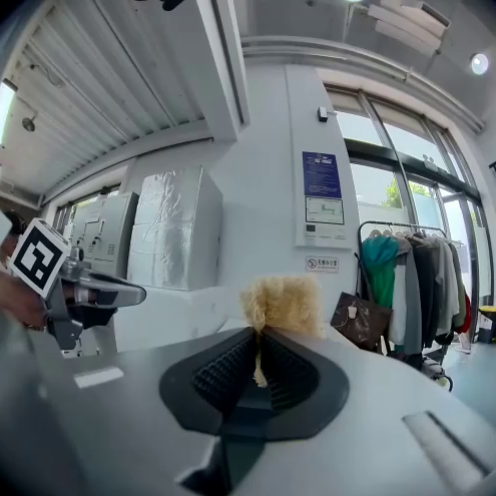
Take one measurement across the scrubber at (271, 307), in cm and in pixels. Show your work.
Actual size ≈ 6.3 cm
Endpoints: (242, 307), (320, 307)
Apparent size = 320 − 242 = 78 px
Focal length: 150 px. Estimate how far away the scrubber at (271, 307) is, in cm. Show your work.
Distance from the camera = focal length × actual size ÷ apparent size = 150 × 6.3 ÷ 78 = 12.1 cm
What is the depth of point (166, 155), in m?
1.308
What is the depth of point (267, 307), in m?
0.117
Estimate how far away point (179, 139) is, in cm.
123.0
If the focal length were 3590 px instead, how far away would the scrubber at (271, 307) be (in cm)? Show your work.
Distance from the camera = focal length × actual size ÷ apparent size = 3590 × 6.3 ÷ 78 = 290.0 cm
